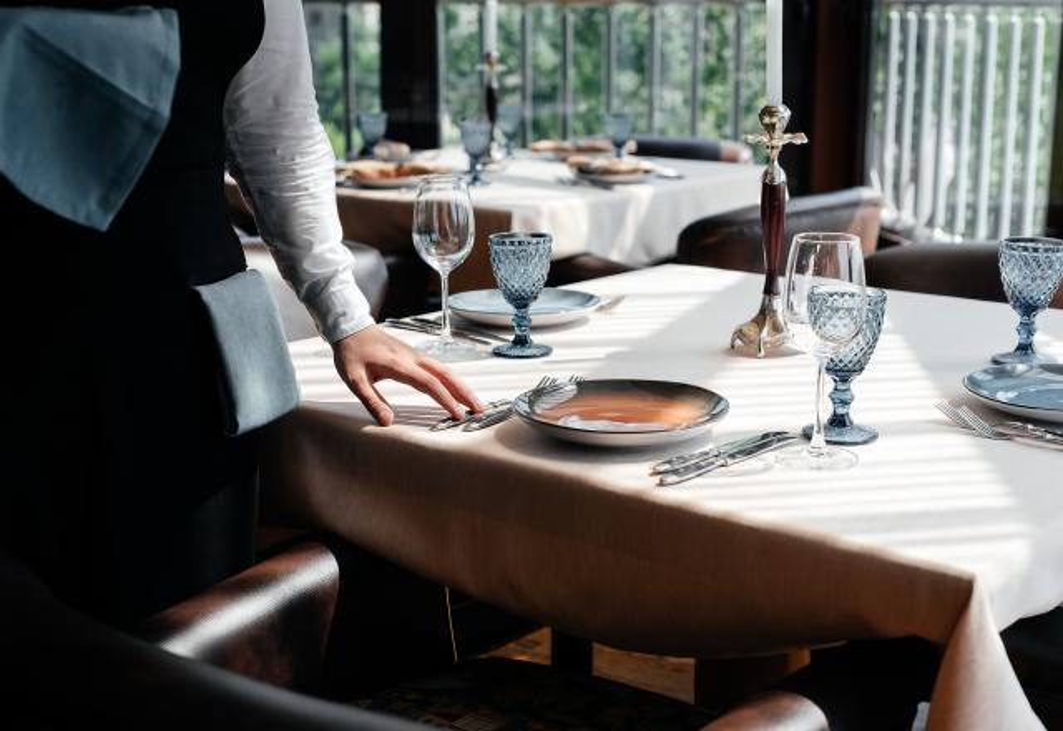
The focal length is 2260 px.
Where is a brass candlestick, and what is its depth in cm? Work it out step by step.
Pixel: (774, 231)
Edges: (761, 354), (781, 105)
Size in the image = √((781 - 761)² + (354 - 105)²) = 250 px
Physical size ≈ 29.2 cm
Distance from the camera = focal length × physical size / size in the image = 2260 × 29.2 / 250 = 264.0 cm
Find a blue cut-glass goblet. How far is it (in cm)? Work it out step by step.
Pixel: (849, 372)
Edges: (836, 442), (874, 289)
Size in the image = √((874 - 836)² + (442 - 289)²) = 158 px
Physical size ≈ 15.7 cm
Distance from the camera = focal length × physical size / size in the image = 2260 × 15.7 / 158 = 224.6 cm
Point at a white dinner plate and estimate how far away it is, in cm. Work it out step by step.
Pixel: (622, 412)
Edges: (514, 411), (726, 412)
Size in the image = √((726 - 514)² + (412 - 411)²) = 212 px
Physical size ≈ 21.7 cm
Distance from the camera = focal length × physical size / size in the image = 2260 × 21.7 / 212 = 231.3 cm
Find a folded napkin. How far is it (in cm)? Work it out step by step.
Pixel: (249, 353)
Edges: (235, 274), (263, 424)
Size in the image = √((263 - 235)² + (424 - 274)²) = 153 px
Physical size ≈ 15.3 cm
Distance from the camera = focal length × physical size / size in the image = 2260 × 15.3 / 153 = 226.0 cm
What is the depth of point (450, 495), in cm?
225.8
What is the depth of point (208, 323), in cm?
224.0
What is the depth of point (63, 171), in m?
2.091
